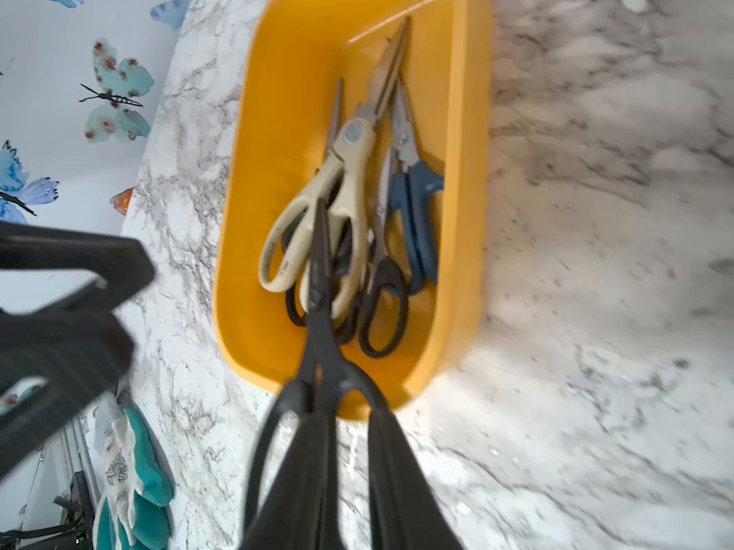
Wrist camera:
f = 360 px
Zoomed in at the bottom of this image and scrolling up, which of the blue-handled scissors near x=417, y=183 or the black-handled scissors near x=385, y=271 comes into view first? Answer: the black-handled scissors
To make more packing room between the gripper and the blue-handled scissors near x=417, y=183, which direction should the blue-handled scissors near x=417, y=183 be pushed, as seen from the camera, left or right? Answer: right
